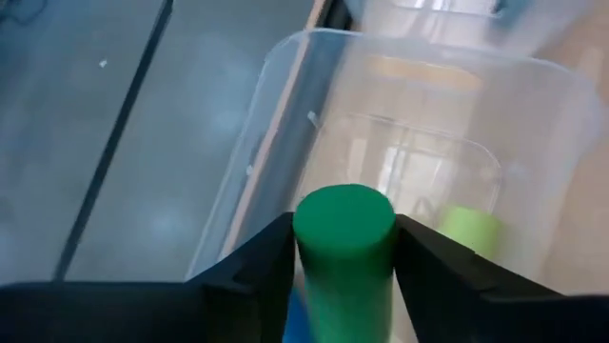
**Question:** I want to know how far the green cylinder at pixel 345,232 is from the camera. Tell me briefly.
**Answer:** The green cylinder at pixel 345,232 sits about 0.087 m away.

